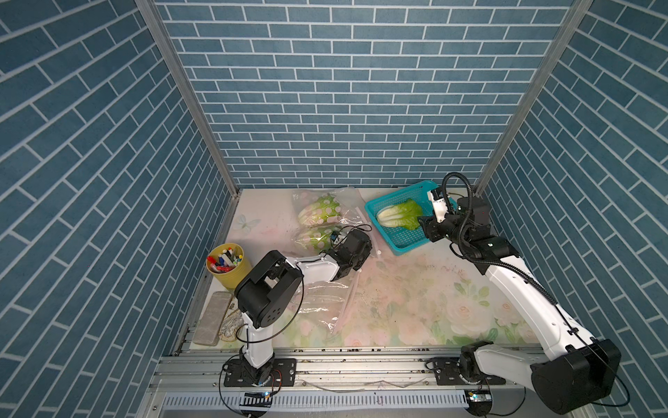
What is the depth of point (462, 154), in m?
1.122
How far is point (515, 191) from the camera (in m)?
1.012
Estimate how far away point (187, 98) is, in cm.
89.4
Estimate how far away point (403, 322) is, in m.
0.851
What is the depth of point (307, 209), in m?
1.055
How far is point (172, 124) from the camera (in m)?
0.841
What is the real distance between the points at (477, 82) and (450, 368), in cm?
92.8
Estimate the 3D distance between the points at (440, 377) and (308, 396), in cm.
38.0
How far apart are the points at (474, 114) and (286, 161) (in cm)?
78.5
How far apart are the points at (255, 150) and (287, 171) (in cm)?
16.6
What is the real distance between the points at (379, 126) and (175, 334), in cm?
103.6
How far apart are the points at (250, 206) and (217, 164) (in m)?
0.227
